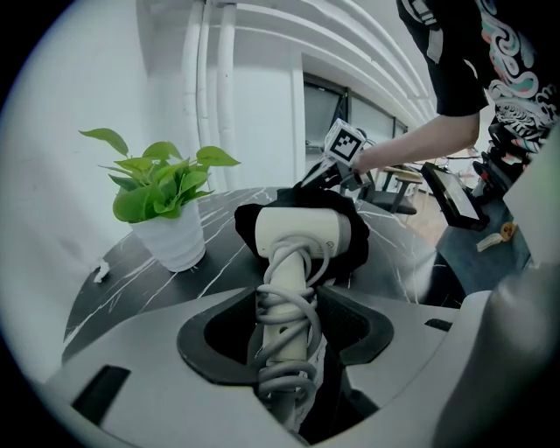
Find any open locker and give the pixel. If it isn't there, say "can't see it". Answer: can't see it
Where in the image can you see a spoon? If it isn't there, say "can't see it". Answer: can't see it
